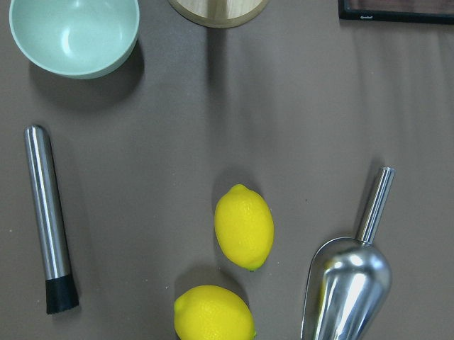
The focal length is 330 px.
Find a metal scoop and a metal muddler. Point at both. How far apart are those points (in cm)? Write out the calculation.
Metal scoop: at (349, 280), depth ~ 37.5 cm
Metal muddler: at (62, 297), depth ~ 34.6 cm
Difference in the image plane ~ 31.4 cm
Depth difference = 37.5 - 34.6 = 2.9 cm
Distance = sqrt(difference in the image plane**2 + depth difference**2) = sqrt(31.4**2 + 2.9**2) = 31.5 cm
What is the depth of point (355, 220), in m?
0.407
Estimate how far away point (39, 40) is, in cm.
37.2
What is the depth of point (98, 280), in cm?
37.4
